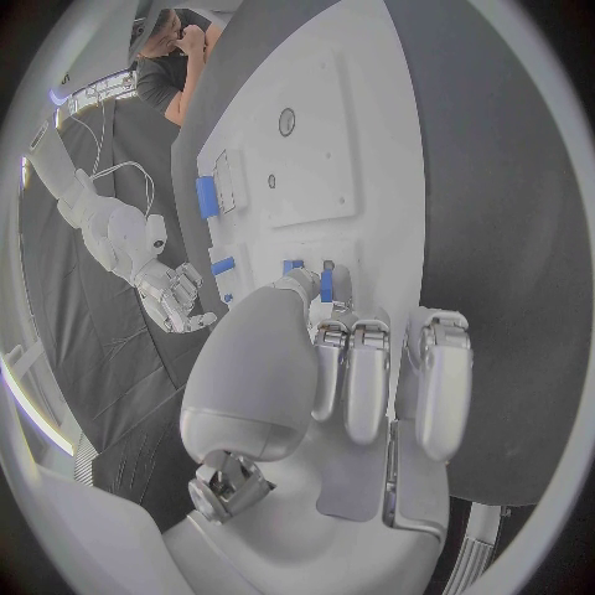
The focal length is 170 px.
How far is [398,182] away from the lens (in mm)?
91

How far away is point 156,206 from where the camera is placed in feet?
2.515

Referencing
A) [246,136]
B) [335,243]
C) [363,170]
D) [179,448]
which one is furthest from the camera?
[179,448]

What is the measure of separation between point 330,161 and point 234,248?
179 mm

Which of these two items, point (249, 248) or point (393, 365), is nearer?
point (393, 365)

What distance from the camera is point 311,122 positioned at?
4.16 inches

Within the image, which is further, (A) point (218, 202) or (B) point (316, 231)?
(A) point (218, 202)

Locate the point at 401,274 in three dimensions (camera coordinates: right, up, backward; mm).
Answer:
(75, 14, -111)

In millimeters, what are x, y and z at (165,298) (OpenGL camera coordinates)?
(-195, 0, -200)

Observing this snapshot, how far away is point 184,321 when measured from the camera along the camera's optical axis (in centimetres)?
20.2

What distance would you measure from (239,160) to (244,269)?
0.407ft

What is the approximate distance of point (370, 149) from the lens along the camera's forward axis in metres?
0.094

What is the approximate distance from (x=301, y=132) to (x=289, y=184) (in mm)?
39

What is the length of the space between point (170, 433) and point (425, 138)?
1218 mm

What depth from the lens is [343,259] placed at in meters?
0.132

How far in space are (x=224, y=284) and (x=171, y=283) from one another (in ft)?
0.341

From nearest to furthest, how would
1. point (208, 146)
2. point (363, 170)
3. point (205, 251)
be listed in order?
point (363, 170) → point (208, 146) → point (205, 251)

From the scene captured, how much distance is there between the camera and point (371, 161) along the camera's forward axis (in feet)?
0.319

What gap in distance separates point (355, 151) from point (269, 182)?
3.58 inches

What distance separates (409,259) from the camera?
10.3cm

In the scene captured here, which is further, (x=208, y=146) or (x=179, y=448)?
(x=179, y=448)

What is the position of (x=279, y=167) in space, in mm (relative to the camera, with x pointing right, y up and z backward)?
(-19, 99, -142)

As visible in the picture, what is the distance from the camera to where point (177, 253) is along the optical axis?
3.112 ft
